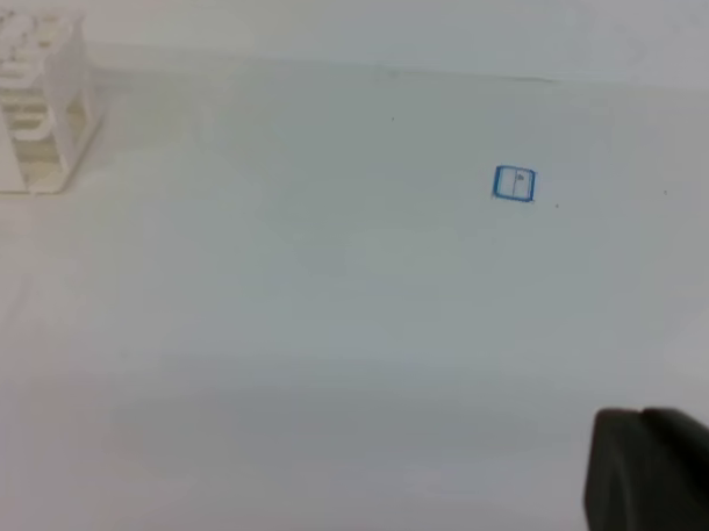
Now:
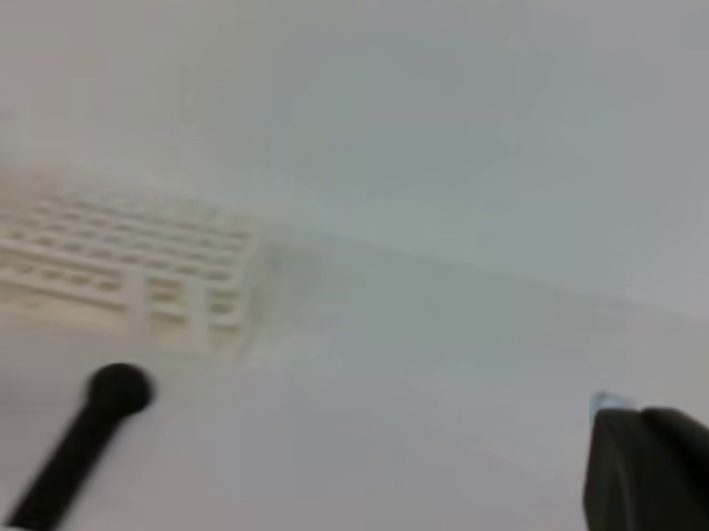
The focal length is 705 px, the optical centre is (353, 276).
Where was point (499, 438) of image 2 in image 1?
[409, 207]
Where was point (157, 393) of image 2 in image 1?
out of view
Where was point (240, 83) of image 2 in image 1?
out of view
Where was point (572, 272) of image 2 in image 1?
[468, 34]
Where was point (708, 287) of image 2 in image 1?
[617, 23]
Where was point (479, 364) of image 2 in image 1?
[377, 141]
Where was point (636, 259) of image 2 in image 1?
[536, 3]
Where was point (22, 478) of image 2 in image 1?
out of view
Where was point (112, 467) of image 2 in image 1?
out of view
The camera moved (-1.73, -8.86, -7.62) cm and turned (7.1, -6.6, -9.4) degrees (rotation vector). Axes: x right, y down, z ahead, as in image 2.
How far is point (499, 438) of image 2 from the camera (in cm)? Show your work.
In image 1: (409, 207)
Lens distortion: small
With the camera's turn undone = (409, 207) rotated by (-7.1, 6.6, 9.4) degrees = (495, 311)
Shift in y = 311 - 438 = -127 px
Pixels from centre = 311 - 276 = 35 px
Depth = (focal length * move down - pixels from centre * move ahead) / shift = (705 * (-8.86) - 35 * (-7.62)) / (-127) = (-6246.3 - (-266.7)) / (-127) = -5979.6 / (-127) = 47.1 cm
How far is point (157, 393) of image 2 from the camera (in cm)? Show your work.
In image 1: out of view, so can't triangulate
Depth: about 47.8 cm
